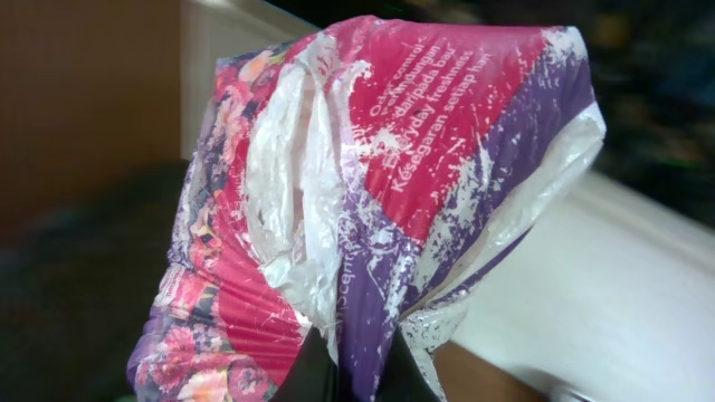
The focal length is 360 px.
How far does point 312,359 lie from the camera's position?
0.070 m

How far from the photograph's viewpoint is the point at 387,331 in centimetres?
7.2

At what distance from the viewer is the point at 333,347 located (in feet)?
0.246

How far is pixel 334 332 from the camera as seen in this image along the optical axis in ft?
0.243

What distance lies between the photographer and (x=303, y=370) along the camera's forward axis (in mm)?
66

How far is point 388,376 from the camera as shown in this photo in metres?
0.065

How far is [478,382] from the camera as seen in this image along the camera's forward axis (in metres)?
0.614
